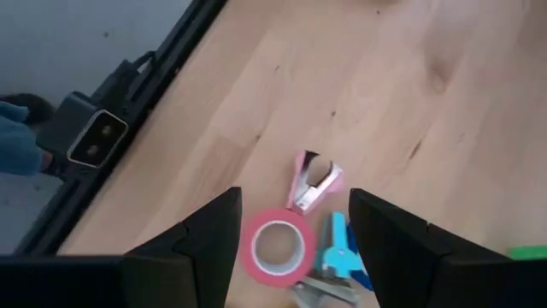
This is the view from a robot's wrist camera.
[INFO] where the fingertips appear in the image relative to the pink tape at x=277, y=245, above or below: above
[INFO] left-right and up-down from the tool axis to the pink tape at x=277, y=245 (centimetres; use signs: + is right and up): -1, -11
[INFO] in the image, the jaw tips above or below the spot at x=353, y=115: below
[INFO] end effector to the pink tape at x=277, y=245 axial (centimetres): 11
